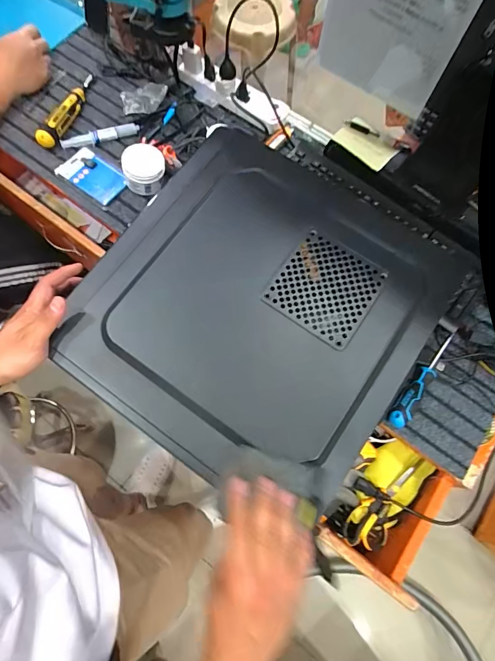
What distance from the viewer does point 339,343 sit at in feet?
1.449

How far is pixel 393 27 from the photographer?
23.55 inches

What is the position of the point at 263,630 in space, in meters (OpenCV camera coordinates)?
(0.015, 0.276, 0.338)

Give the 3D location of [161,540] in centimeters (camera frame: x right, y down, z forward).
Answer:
(-13.8, 34.0, 59.1)

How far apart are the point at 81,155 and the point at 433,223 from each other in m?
0.712

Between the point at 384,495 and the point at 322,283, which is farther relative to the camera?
the point at 384,495

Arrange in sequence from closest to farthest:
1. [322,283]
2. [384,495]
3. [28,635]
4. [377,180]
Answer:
[28,635]
[322,283]
[384,495]
[377,180]

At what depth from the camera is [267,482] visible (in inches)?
15.43

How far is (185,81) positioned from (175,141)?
18.6 centimetres

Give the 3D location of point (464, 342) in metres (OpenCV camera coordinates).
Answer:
(0.395, 0.021, 0.665)

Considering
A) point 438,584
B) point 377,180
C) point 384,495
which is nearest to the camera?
point 384,495

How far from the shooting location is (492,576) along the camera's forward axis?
4.264 ft

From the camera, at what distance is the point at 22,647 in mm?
299

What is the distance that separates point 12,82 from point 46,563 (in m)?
0.874

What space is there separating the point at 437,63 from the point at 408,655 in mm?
1586

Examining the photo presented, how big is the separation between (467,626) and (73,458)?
4.840ft

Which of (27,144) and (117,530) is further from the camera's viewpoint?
(27,144)

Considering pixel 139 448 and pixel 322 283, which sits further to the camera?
pixel 139 448

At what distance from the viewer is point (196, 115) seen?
2.548 feet

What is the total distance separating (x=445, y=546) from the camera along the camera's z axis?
54.19 inches

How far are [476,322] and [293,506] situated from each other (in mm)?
511

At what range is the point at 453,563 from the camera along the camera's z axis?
53.40 inches

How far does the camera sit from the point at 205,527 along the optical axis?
0.735m
